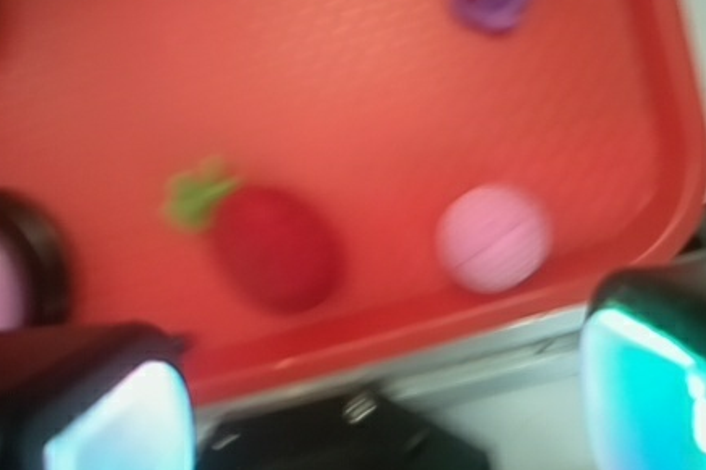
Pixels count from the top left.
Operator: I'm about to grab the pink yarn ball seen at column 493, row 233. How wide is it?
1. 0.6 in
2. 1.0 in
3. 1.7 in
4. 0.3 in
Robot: 3
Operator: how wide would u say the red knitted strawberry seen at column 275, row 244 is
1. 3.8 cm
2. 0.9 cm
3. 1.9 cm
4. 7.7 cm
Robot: 1
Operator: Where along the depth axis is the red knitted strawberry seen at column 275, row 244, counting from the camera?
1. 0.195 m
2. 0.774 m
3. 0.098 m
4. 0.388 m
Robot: 1
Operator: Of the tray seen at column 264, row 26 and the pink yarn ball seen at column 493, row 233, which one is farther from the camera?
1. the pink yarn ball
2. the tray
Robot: 2
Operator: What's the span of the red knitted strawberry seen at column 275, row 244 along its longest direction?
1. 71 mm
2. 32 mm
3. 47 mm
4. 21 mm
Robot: 1
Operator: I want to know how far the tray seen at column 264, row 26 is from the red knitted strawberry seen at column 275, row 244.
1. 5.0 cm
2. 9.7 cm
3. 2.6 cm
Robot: 2
